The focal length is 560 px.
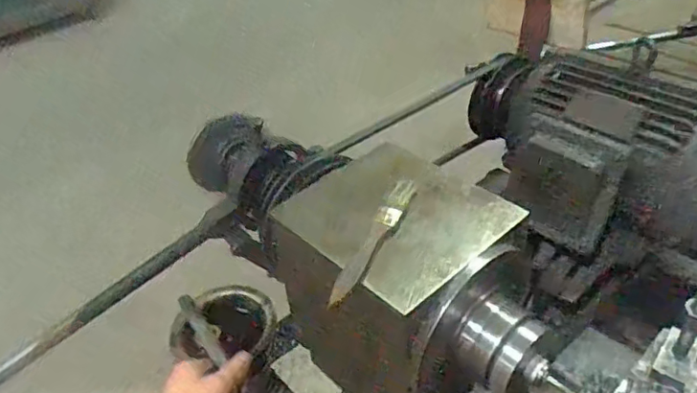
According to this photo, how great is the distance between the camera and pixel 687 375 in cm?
45.3

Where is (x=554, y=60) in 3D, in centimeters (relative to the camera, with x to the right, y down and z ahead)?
(27.4, -18.0, 74.7)

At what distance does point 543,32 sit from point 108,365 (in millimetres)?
829

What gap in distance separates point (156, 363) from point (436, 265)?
1.362ft

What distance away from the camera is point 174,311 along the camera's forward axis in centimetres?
67.6

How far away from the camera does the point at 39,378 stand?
1.850 ft

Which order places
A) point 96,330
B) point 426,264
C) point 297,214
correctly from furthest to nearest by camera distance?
point 96,330, point 297,214, point 426,264

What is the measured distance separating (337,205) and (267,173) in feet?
0.535

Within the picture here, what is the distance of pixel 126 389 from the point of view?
67.3 centimetres

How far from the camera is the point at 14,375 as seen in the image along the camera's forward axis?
0.543m

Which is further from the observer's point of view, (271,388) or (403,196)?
(271,388)

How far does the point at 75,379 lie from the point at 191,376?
17.1cm

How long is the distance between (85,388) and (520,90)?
66.0cm

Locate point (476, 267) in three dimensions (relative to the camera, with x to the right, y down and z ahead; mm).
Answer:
(101, 57, 445)

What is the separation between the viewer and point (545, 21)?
94.7cm

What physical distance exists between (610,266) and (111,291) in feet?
1.887

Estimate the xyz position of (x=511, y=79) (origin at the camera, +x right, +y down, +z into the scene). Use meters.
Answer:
(0.232, -0.167, 0.798)

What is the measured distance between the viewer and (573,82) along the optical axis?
70.8 centimetres

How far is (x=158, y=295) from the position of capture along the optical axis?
25.09 inches

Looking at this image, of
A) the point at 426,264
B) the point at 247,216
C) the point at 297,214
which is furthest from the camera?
the point at 247,216

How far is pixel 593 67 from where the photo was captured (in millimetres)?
711
